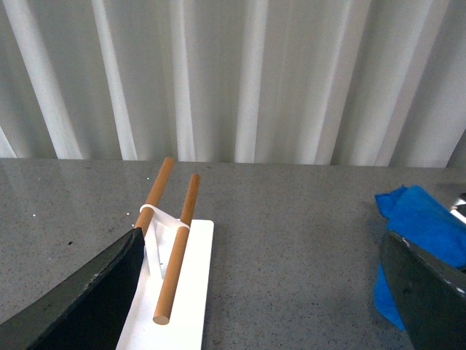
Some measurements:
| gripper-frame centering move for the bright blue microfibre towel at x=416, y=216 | 9.5 inches to the right / 6.7 inches down |
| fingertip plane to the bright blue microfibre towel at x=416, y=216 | 9.2 inches |
